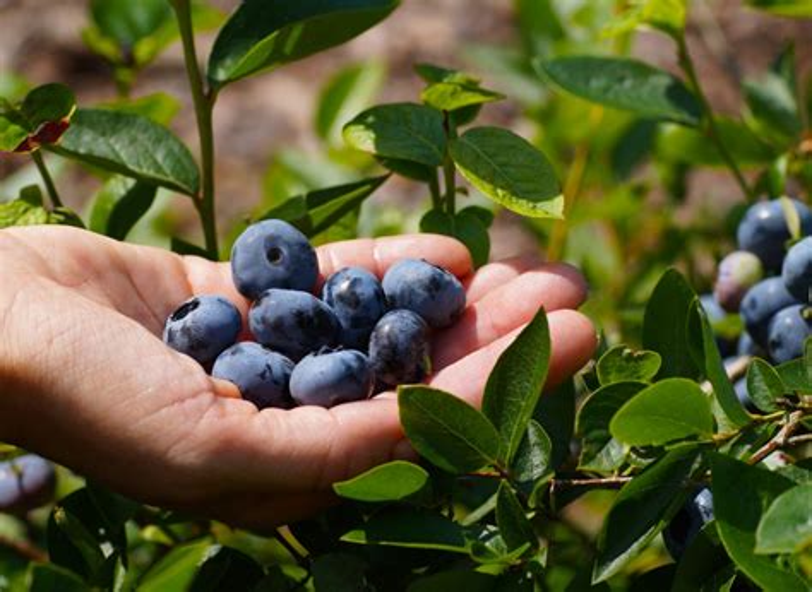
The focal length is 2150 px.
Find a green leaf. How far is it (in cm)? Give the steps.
Location: (624, 86)
Edges: (535, 62), (701, 108)
Size in the image = √((701 − 535)² + (108 − 62)²) = 172 px
Real size ≈ 3.9 cm
Distance from the camera = focal length × real size / size in the image = 2150 × 3.9 / 172 = 48.8 cm
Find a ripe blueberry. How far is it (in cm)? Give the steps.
Location: (273, 259)
Edges: (232, 260), (316, 259)
Size in the image = √((316 − 232)² + (260 − 259)²) = 84 px
Real size ≈ 1.7 cm
Distance from the camera = focal length × real size / size in the image = 2150 × 1.7 / 84 = 43.5 cm
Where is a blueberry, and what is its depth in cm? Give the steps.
Location: (293, 322)
Edges: (250, 312), (340, 332)
Size in the image = √((340 − 250)² + (332 − 312)²) = 92 px
Real size ≈ 1.8 cm
Distance from the camera = focal length × real size / size in the image = 2150 × 1.8 / 92 = 42.1 cm
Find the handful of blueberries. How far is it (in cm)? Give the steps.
Location: (310, 325)
Edges: (167, 325), (461, 312)
Size in the image = √((461 − 167)² + (325 − 312)²) = 294 px
Real size ≈ 5.8 cm
Distance from the camera = focal length × real size / size in the image = 2150 × 5.8 / 294 = 42.4 cm
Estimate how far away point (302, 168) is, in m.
0.590
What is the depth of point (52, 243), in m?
0.423
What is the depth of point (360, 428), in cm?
38.3
